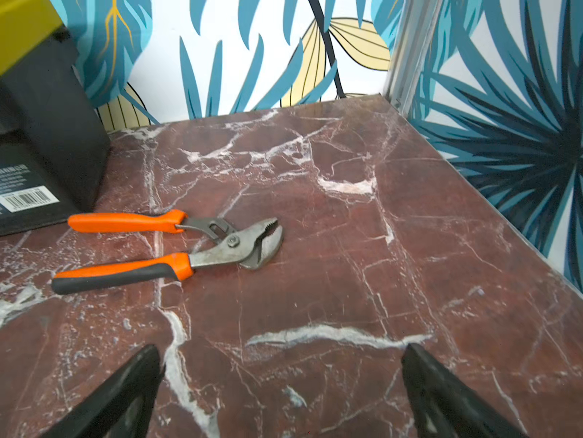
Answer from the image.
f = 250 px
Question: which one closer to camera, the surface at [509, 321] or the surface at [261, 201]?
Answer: the surface at [509, 321]

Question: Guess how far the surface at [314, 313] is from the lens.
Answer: 19.1 centimetres

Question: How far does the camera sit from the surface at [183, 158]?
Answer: 31.5 centimetres

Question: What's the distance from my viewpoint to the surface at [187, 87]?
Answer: 38.0 centimetres

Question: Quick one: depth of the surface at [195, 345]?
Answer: 17.6 centimetres

